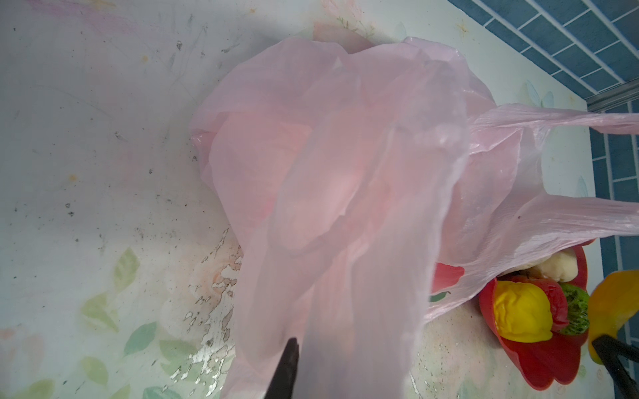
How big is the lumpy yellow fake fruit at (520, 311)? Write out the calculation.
True size ≈ 6.4 cm
Edge pixels: (494, 311), (550, 311)
Apparent size = 550 − 494 = 56 px
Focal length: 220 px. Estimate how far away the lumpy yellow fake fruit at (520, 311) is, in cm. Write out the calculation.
Depth = focal length × true size ÷ apparent size = 220 × 6.4 ÷ 56 = 25.1 cm
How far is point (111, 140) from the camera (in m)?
0.190
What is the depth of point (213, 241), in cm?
21.0
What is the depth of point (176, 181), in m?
0.204
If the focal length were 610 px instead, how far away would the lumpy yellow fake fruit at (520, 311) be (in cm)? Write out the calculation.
Depth = focal length × true size ÷ apparent size = 610 × 6.4 ÷ 56 = 69.7 cm
